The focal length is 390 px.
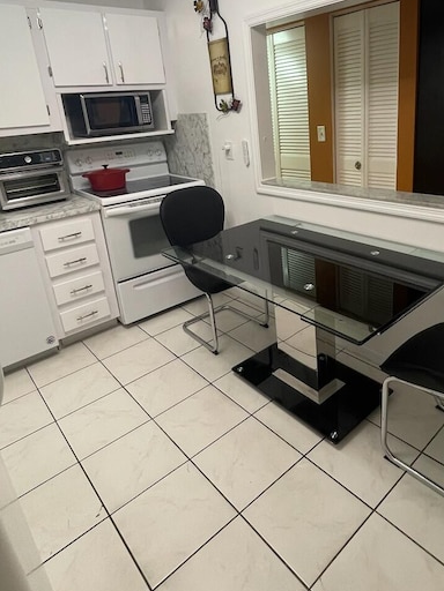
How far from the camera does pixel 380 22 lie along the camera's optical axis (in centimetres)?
269

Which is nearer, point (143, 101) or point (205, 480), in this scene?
point (205, 480)

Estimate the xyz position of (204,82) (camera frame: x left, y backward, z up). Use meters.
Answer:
(0.13, -2.65, 1.56)

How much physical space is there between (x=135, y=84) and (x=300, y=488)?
2749 millimetres

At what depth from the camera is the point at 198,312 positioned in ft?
10.2

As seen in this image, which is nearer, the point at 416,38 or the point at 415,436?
the point at 415,436

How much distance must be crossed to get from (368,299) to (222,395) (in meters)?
1.05

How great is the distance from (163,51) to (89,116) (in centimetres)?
78

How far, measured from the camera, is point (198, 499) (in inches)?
67.9

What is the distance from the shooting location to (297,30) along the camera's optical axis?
3280 mm

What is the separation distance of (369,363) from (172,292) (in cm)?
154

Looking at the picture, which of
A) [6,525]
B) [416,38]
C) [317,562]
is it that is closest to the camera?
[6,525]

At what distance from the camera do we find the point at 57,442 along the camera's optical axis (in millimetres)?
2142

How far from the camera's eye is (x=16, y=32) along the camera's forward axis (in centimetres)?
233

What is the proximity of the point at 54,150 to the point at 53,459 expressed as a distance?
1833 mm

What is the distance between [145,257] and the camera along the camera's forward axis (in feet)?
9.48

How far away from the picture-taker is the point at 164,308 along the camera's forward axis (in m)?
3.12

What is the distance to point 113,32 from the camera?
8.49 ft

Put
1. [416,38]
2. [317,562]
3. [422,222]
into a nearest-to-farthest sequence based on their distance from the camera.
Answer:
[317,562], [422,222], [416,38]

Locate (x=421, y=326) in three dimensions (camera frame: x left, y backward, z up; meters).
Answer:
(-1.04, -1.95, -0.15)

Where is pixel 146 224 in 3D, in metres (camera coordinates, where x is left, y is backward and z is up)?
(0.52, -2.83, 0.53)

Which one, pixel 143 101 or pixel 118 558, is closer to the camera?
pixel 118 558

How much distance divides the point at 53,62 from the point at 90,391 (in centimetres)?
206
